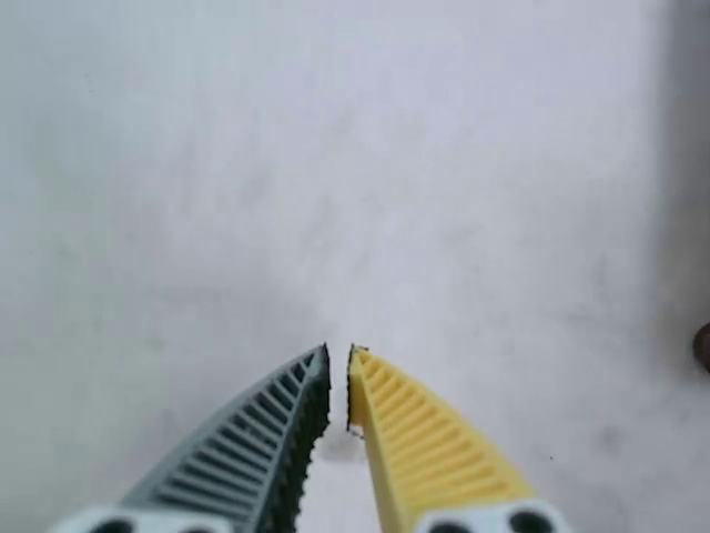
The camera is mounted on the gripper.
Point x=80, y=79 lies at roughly 182 mm from the camera.
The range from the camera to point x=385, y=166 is 186 mm.
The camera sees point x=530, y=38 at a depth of 205 mm.
